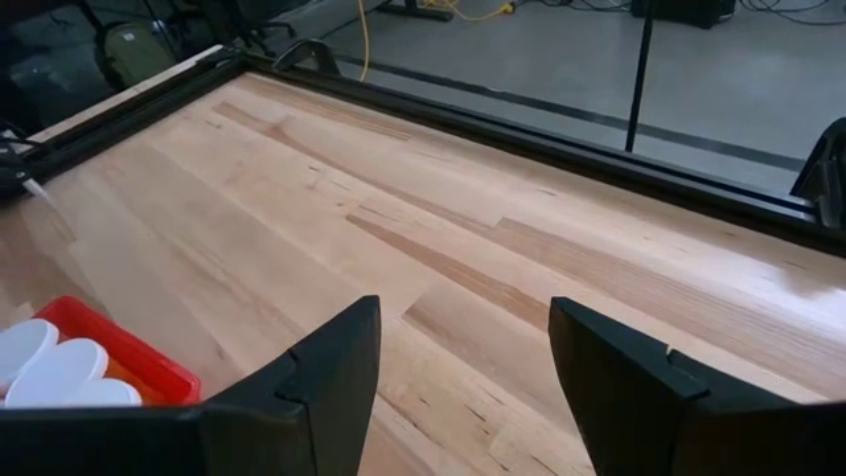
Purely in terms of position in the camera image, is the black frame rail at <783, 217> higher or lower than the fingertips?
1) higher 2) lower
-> 1)
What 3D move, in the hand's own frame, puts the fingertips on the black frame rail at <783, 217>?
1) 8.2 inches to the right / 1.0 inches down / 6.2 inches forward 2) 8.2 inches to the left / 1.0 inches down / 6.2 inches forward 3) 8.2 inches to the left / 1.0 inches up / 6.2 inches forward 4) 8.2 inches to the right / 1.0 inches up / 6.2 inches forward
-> 1)
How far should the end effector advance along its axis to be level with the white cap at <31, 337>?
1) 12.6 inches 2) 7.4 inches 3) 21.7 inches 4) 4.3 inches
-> 4)
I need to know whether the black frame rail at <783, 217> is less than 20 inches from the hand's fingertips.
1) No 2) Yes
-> 2)
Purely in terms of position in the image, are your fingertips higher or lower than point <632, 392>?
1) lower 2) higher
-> 2)
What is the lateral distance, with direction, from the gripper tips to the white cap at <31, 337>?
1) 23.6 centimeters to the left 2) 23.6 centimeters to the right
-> 1)
